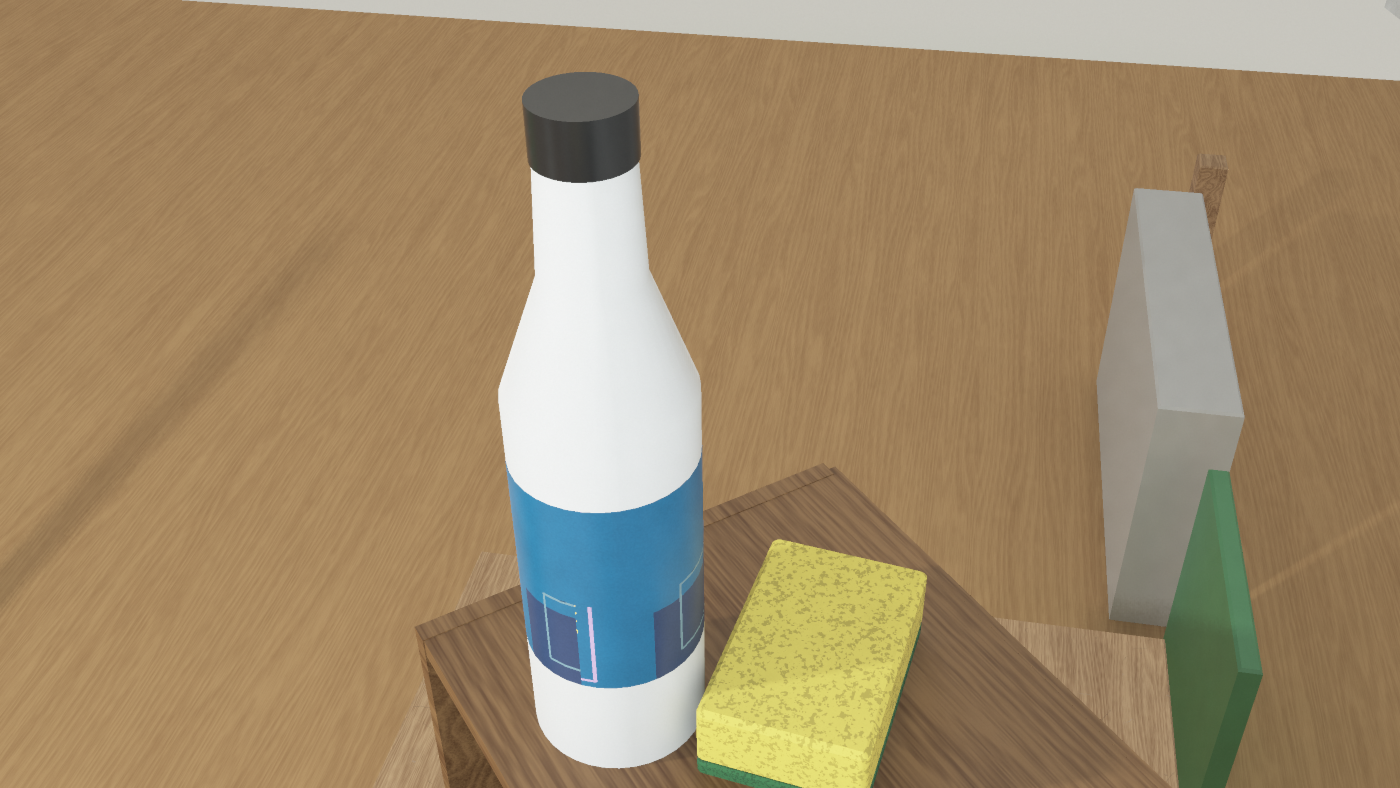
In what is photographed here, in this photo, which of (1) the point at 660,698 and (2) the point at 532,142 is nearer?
(2) the point at 532,142

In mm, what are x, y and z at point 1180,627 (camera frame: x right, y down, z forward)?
(751, 365, 2200)

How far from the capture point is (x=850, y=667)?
46.9 cm

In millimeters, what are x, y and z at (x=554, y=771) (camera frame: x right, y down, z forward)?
(-49, 127, 475)

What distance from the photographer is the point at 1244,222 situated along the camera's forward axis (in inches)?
138.15

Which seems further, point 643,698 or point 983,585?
point 983,585

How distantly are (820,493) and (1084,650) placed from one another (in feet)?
2.75

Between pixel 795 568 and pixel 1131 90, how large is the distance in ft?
12.94

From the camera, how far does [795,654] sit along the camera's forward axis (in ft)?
1.56

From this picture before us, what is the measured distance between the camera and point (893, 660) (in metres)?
0.47

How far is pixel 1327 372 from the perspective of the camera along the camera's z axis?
299.9 cm

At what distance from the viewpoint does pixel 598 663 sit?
0.45m

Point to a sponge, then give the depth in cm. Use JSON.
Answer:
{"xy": [811, 671], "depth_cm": 46.8}

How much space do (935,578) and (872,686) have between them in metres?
0.09

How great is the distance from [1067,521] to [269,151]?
242.6cm

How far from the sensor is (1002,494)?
269.5cm

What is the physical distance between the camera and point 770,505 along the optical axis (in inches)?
22.90

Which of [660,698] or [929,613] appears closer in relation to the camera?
[660,698]
